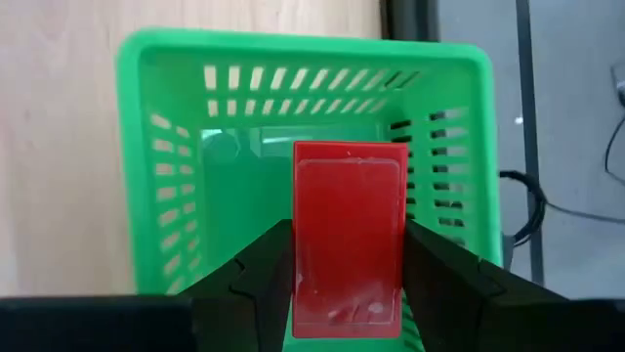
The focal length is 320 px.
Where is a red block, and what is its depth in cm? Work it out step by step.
Location: (348, 174)
Edges: (294, 239), (402, 240)
Apparent size = sqrt((402 - 294)^2 + (240 - 239)^2) = 108 px
Actual size: about 3.2 cm
Depth = focal length * actual size / apparent size = 320 * 3.2 / 108 = 9.5 cm
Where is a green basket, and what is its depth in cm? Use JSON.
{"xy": [229, 94], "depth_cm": 10.8}
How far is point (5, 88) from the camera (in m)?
0.117
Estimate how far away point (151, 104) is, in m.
0.086
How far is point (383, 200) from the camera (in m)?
0.092
